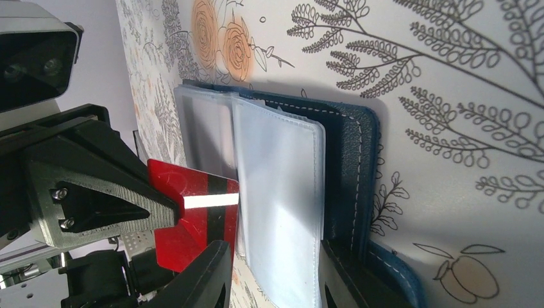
Question: Compute the lateral displacement of the navy cover near [349, 166] from the center of the fingertips. Measure in inches. Count right as positive.
Answer: 0.8

Question: Give the depth of the navy cover near [349, 166] relative to the camera. Measure in inches.
Answer: 3.1

Question: Should the arm shift up or down, in the image from its camera, to be aimed at the navy cover near [349, 166]?
Answer: up

